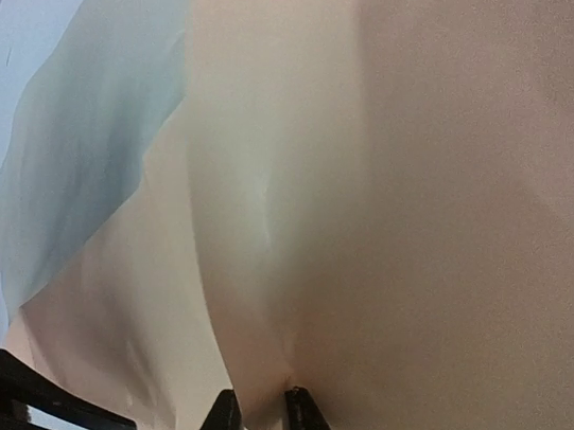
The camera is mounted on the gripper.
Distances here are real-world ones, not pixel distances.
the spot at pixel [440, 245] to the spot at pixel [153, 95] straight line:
14.1cm
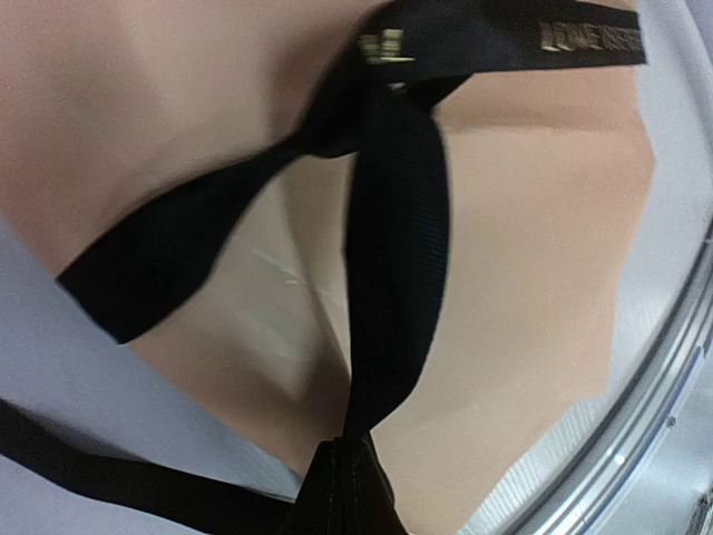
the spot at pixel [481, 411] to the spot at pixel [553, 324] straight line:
5.4cm
